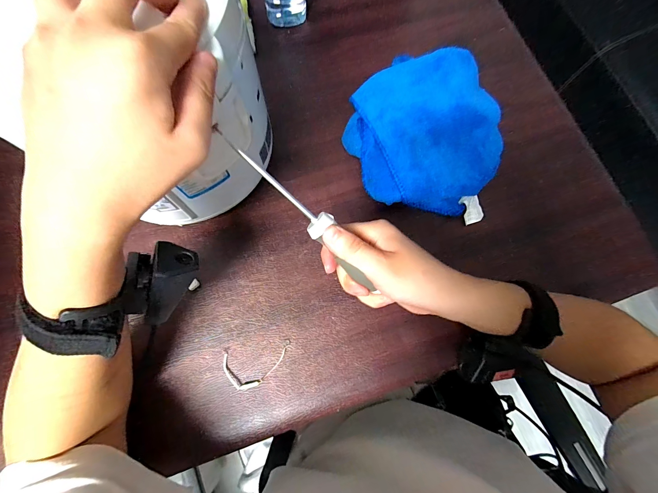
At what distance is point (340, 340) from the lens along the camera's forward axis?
327 mm

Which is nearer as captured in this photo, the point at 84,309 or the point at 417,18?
the point at 84,309

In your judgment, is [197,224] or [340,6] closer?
[197,224]

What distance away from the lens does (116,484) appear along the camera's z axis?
218 millimetres

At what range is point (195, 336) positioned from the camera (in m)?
0.323

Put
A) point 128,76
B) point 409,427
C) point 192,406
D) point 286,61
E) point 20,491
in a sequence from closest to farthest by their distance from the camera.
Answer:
point 128,76 < point 20,491 < point 192,406 < point 409,427 < point 286,61

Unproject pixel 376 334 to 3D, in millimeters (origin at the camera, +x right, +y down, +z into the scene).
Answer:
(54, 100, 330)

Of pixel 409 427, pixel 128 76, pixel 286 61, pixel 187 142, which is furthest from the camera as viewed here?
pixel 286 61

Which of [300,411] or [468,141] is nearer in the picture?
[300,411]

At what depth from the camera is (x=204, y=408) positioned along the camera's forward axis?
30.4 cm

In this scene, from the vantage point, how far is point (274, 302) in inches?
13.19

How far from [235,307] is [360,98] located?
29.5 cm

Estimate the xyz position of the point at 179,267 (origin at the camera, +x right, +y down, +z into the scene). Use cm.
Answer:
(-11.0, 1.5, 21.2)

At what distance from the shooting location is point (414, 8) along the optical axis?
1.428ft

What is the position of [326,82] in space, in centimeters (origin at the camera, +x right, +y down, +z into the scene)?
(-0.4, -23.9, 42.3)

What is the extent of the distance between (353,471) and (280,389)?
10.8 cm

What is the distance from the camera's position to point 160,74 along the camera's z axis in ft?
0.458

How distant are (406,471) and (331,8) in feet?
2.013

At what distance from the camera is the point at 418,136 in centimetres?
33.7

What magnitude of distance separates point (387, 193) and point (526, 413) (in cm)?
44.2

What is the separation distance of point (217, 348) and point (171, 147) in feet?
0.788

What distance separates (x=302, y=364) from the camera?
1.047ft
